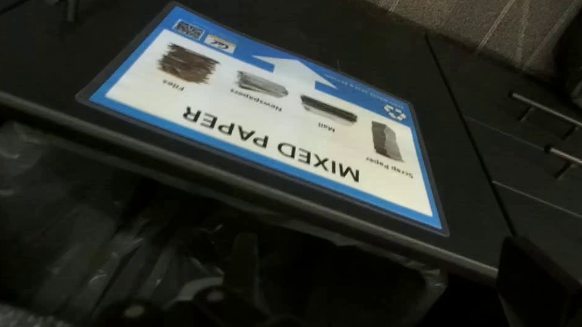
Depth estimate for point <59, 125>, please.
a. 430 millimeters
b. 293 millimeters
b

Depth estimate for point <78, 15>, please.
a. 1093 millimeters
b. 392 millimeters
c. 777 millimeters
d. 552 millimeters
b

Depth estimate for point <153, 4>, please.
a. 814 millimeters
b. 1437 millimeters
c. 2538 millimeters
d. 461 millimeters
d

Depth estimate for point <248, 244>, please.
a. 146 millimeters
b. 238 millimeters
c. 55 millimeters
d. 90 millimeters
a

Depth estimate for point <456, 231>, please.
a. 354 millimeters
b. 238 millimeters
a

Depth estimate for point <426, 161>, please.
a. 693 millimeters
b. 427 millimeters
b

